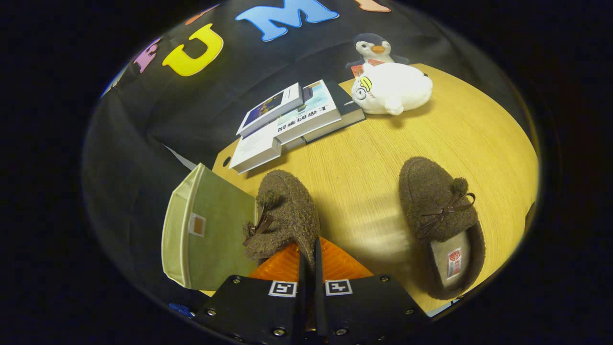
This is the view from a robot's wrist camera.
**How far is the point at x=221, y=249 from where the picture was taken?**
21.1 cm.

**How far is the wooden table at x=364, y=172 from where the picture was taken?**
27.3 cm.

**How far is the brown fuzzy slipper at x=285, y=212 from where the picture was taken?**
13.9 cm.

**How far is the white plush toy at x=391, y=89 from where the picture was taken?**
23.1 cm.

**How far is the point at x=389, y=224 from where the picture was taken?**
20.8 cm.

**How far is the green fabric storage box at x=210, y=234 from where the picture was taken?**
21.0 cm.

